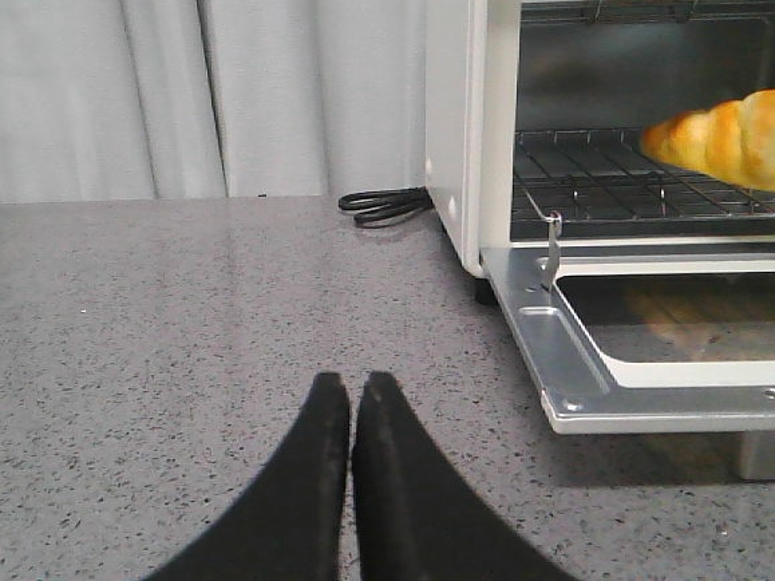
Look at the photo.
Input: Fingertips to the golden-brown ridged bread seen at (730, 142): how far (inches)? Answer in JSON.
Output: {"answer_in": 12.8}
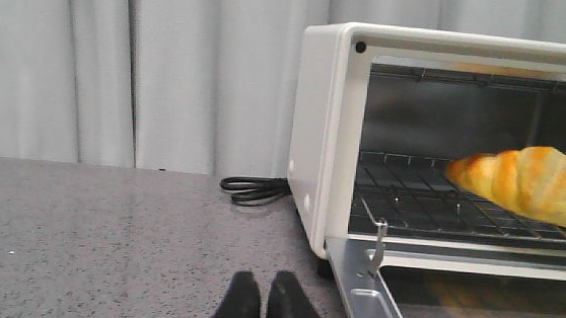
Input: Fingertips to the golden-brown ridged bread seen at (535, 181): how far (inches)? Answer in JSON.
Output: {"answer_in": 12.3}
